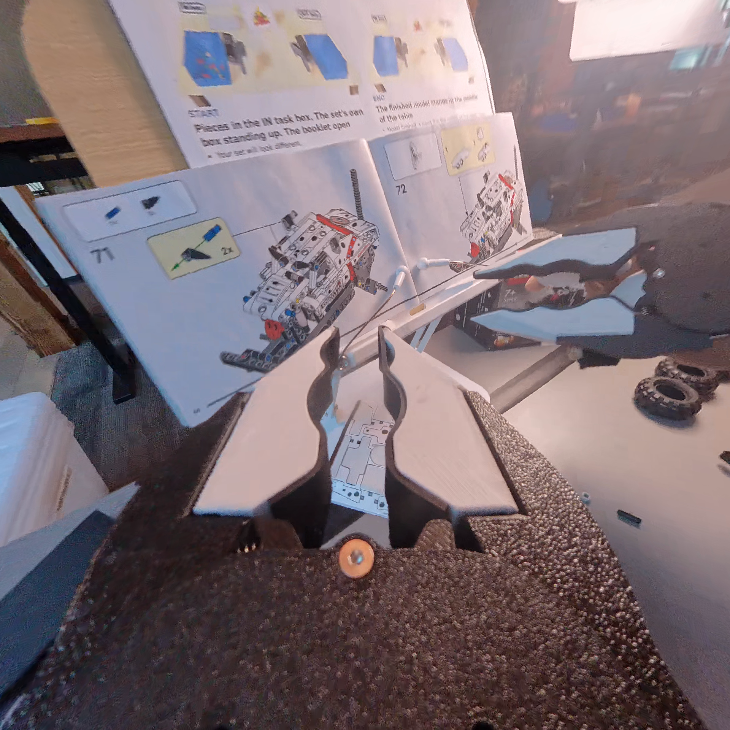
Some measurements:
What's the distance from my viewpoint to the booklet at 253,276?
7 inches
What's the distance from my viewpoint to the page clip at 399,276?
9 inches
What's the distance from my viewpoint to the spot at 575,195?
20 inches
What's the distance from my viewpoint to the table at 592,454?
13 inches
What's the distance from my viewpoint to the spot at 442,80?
10 inches
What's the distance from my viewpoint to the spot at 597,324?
8 inches
